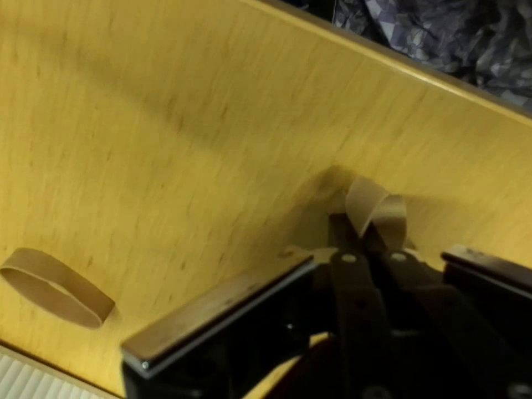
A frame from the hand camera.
the tan strip at column 42, row 279 actual length: 55 millimeters
